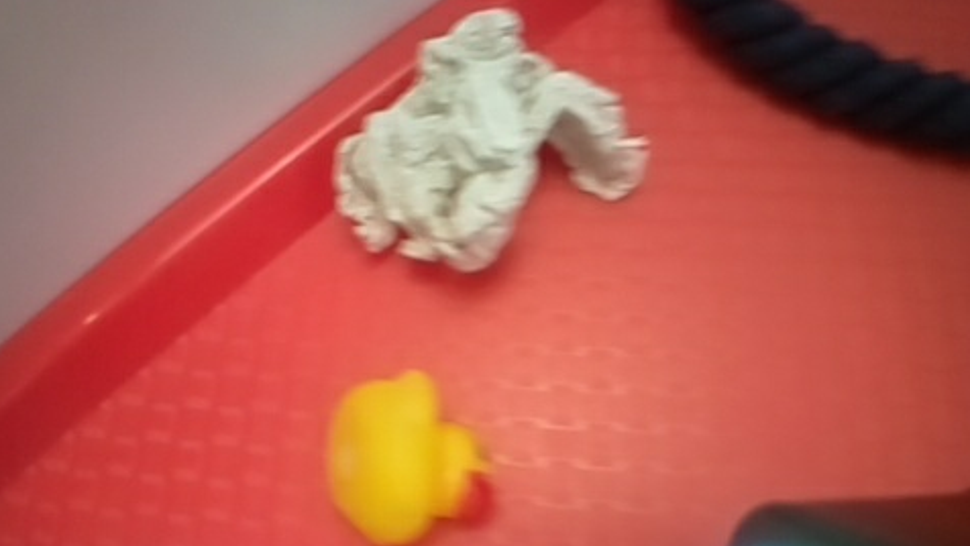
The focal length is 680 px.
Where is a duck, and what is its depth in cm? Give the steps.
Position in the image: (396, 455)
Opposite edges: (356, 388), (435, 521)
Apparent size = √((435 − 356)² + (521 − 388)²) = 155 px
Real size ≈ 3.0 cm
Distance = focal length × real size / apparent size = 680 × 3.0 / 155 = 13.2 cm
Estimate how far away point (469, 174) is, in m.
0.130
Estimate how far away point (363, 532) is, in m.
0.130
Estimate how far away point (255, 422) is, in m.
0.149
